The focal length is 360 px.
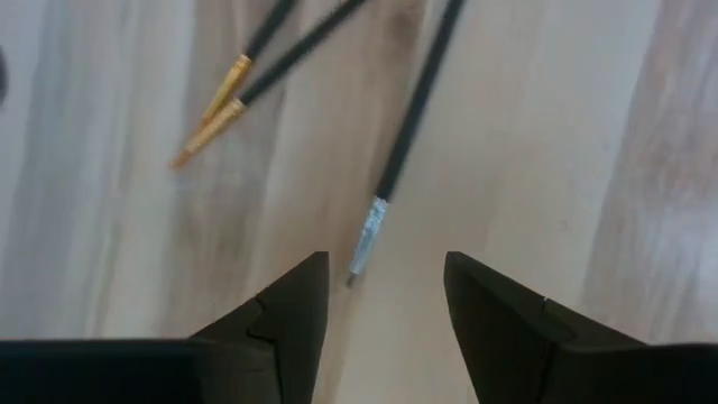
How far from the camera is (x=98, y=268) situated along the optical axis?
135 mm

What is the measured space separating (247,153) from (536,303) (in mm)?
107

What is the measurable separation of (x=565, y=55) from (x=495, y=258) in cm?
8.3

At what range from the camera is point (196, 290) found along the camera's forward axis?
0.14 meters

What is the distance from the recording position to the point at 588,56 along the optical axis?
5.50 inches

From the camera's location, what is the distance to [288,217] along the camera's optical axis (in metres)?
0.14

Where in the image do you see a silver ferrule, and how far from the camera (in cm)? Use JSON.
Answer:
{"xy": [368, 233], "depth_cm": 13.9}

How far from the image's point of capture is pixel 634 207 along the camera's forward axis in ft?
0.48

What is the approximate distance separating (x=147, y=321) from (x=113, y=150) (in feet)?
0.21

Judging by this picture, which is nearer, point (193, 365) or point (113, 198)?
point (193, 365)

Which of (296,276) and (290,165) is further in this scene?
(290,165)

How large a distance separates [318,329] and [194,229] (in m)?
0.07

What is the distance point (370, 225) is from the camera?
0.14 m

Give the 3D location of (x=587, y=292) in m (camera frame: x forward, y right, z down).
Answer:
(0.148, 0.093, 0.036)

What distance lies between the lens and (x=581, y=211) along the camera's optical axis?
0.475 ft

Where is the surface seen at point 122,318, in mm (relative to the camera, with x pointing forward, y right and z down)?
(137, -91, 43)

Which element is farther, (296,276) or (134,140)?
(134,140)

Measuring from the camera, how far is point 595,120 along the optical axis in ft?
0.47
